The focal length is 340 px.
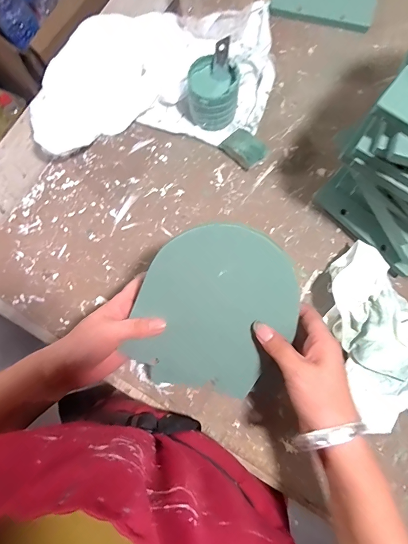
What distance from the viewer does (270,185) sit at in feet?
1.495

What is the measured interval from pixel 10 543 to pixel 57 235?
34.7cm

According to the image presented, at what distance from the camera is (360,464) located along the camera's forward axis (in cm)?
27.4

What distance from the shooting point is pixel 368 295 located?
0.378 meters

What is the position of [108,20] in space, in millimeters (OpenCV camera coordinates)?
(-131, -344, 470)

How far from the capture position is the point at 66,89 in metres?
0.433

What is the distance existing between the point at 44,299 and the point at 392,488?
45.7 centimetres

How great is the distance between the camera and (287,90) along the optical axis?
1.589ft

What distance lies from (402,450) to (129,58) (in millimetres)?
594

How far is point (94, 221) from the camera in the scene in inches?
17.60

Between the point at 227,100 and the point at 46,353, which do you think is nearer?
the point at 46,353

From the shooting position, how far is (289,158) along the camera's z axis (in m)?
0.464

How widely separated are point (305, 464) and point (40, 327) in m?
0.351

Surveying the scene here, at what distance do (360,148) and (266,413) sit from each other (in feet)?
0.968

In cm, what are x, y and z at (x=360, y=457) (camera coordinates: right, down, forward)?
(12.7, 15.0, 27.8)

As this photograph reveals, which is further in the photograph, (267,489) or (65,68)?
(65,68)

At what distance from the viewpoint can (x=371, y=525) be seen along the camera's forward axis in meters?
0.248

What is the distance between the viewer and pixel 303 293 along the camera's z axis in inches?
16.76

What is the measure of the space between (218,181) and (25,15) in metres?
1.037

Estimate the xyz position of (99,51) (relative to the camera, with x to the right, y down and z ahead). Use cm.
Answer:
(-13.7, -29.1, 45.4)

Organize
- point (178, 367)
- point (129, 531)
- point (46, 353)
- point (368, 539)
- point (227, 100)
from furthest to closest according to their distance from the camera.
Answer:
1. point (227, 100)
2. point (178, 367)
3. point (46, 353)
4. point (368, 539)
5. point (129, 531)

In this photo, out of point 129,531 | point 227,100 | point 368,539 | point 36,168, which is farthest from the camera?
point 36,168

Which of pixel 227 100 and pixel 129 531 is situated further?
pixel 227 100
